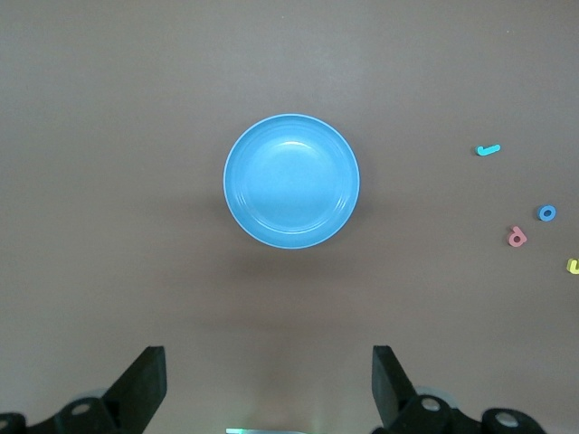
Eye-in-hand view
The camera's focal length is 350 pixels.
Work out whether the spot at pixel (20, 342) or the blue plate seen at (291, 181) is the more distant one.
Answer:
spot at pixel (20, 342)
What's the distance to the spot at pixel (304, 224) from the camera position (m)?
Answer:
0.543
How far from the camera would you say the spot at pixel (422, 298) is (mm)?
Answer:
581
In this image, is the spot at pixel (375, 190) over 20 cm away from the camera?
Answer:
yes
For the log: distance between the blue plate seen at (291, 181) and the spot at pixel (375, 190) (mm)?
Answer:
129
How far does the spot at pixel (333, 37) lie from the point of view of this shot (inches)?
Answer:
19.0
